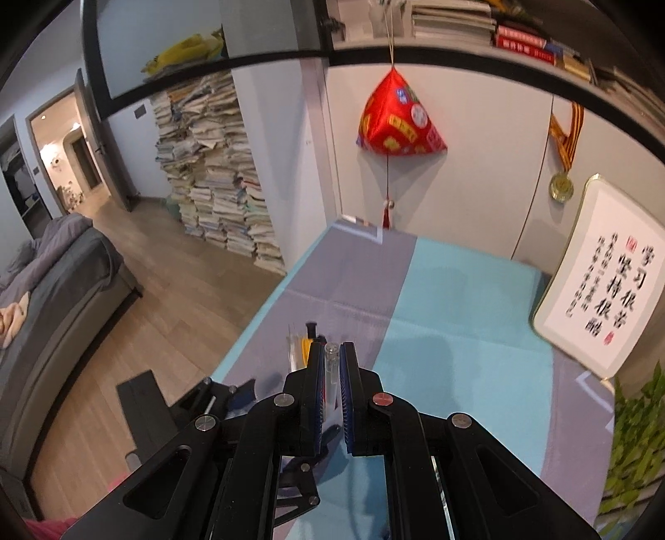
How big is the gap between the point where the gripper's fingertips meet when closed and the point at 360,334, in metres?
0.201

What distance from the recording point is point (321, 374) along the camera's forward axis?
104mm

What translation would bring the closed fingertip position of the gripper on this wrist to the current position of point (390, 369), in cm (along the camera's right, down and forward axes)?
(7.0, 6.5, 15.8)

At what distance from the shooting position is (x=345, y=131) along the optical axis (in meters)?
0.562

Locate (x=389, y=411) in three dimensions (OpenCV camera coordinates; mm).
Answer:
(18, 40, 72)

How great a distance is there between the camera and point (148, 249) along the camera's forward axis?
152.5cm

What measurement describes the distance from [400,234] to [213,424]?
444 mm

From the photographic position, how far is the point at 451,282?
1.195ft

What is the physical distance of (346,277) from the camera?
0.396 metres

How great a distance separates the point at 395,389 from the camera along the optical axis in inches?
10.60

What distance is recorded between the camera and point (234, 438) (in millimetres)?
64

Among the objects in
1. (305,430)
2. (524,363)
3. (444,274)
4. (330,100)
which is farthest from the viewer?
(330,100)

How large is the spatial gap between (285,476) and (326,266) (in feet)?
1.052

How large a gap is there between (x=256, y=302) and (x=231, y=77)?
892mm

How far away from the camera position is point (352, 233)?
1.543ft

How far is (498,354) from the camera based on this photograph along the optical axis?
0.891ft

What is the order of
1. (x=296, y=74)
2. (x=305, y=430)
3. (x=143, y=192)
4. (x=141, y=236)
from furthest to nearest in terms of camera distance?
(x=143, y=192), (x=141, y=236), (x=296, y=74), (x=305, y=430)

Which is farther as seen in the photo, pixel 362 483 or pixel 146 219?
pixel 146 219

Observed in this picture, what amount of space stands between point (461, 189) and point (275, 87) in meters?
0.514

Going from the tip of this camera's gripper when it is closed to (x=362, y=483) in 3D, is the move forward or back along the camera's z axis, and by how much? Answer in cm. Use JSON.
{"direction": "forward", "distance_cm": 7.1}

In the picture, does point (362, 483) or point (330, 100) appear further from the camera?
point (330, 100)

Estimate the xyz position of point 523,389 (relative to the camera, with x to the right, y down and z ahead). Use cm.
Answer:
(24.0, 13.3, 23.2)

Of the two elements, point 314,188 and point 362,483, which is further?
point 314,188

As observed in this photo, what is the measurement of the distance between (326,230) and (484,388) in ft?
1.257

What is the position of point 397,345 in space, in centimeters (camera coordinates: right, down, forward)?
(8.4, 7.8, 30.7)

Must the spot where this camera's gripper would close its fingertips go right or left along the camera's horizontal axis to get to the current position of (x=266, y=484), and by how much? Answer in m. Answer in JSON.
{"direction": "left", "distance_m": 0.016}

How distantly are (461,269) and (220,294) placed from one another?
1.051 metres
